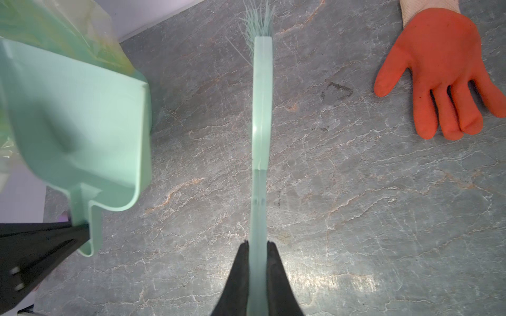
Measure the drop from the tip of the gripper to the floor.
0.219m

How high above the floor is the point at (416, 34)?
0.022m

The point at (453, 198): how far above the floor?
0.000m

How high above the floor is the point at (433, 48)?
0.023m

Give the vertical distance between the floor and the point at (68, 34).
0.183m

